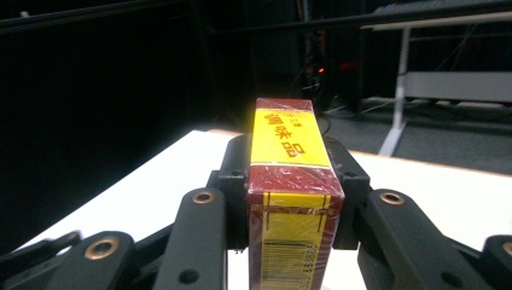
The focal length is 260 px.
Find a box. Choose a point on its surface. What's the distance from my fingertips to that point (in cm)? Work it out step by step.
Where the fingertips would meet: at (276, 160), depth: about 11.2 cm
Box: at (292, 199), depth: about 6.4 cm
Forward = object depth - fingertip depth = 6.4 - 11.2 = -4.8 cm
Right of the fingertips: about 0.0 cm
Down from the fingertips: about 0.7 cm
Straight-line distance = sqrt(forward^2 + right^2 + down^2) = sqrt((-4.8)^2 + 0.0^2 + 0.7^2) = 4.9 cm
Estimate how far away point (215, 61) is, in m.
1.576
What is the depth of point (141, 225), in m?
0.446
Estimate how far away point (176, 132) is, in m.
1.521
